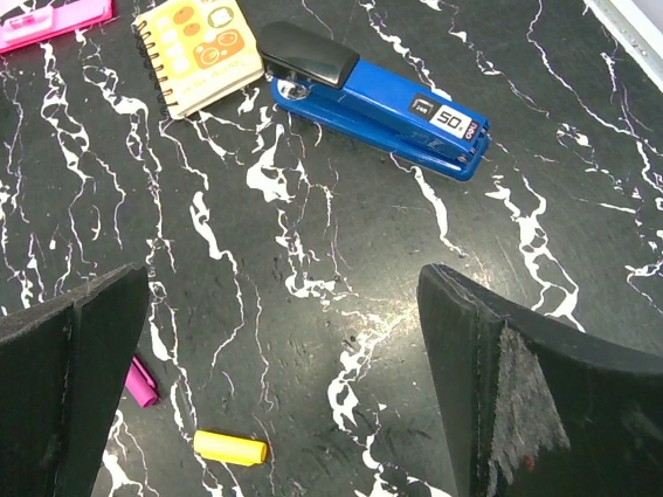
Question: Scanning the picture left to right like English text, which would you reach first, the blue stapler at pixel <323, 82> or the purple cap at pixel <138, 382>?
Answer: the purple cap

Question: If the purple cap at pixel <138, 382> drifted to the right in the image, would it gain clearance from the blue stapler at pixel <323, 82>?
Answer: no

Question: Which side of the notebook at pixel <198, 40> would you tap to send it toward the middle of the picture, right or left?
Answer: left

Question: Treated as a south-up map, would the purple cap at pixel <138, 382> lie to the south of the notebook at pixel <198, 40>?
Answer: no

